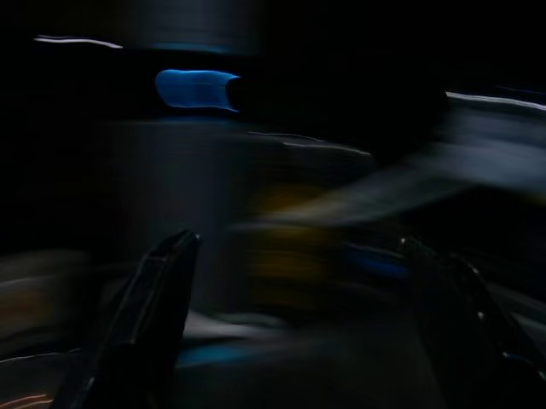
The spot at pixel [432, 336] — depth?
~0.083 metres.
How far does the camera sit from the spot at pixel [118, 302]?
~0.070 metres.
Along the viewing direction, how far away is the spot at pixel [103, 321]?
~0.067 metres.
